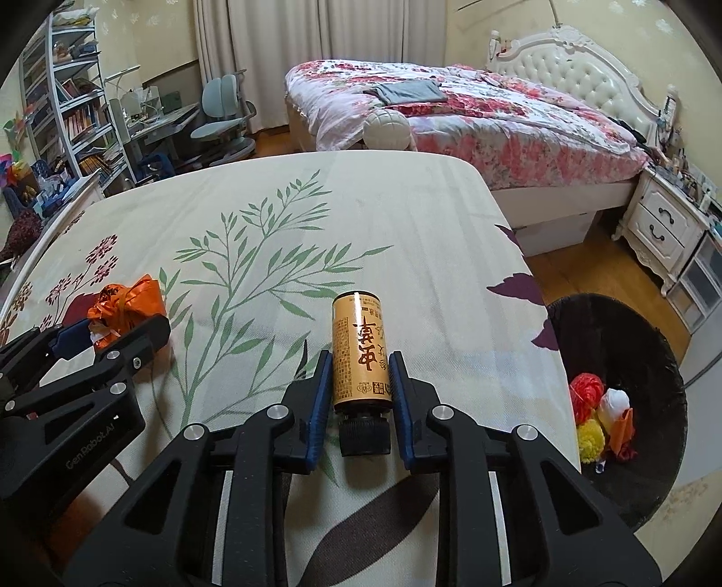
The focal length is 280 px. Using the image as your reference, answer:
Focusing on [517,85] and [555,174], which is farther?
[517,85]

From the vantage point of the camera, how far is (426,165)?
0.286 metres

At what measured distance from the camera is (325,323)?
5.95 inches

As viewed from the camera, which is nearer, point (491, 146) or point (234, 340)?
point (234, 340)

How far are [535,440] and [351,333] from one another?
78mm

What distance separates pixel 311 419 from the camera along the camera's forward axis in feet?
0.246

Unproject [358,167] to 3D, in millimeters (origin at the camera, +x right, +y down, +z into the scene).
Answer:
(-4, -133, 280)

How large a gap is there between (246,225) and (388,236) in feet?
0.388

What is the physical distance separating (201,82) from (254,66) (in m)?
0.538

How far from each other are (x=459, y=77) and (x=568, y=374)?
213.3 centimetres

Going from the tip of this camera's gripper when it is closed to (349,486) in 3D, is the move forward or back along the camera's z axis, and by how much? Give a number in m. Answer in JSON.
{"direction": "back", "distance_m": 0.033}

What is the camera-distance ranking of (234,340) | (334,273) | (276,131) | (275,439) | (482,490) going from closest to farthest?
(482,490) < (275,439) < (234,340) < (334,273) < (276,131)

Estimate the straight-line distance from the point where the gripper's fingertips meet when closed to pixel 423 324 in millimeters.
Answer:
42

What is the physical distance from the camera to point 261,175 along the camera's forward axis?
28.2 cm

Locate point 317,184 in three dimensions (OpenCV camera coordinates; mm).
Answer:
(-43, -104, 256)

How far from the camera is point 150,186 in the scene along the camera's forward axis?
1.081ft

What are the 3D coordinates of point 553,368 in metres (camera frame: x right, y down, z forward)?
(0.110, 0.044, 0.129)

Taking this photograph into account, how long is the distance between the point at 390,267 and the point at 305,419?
12.1cm

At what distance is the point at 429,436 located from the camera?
6.9 centimetres

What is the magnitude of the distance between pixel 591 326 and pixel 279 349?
33.3 cm

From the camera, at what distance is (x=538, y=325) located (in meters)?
0.147

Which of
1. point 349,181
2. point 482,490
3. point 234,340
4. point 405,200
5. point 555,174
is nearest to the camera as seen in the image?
point 482,490

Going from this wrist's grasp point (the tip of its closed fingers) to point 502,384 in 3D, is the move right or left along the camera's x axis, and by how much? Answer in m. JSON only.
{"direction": "right", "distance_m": 0.071}

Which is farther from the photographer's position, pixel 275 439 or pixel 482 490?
pixel 275 439

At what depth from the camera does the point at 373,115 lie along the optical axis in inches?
17.29

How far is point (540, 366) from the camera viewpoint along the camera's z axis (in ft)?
0.426

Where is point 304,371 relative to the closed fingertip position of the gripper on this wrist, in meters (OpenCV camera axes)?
(-0.029, 0.003, 0.002)
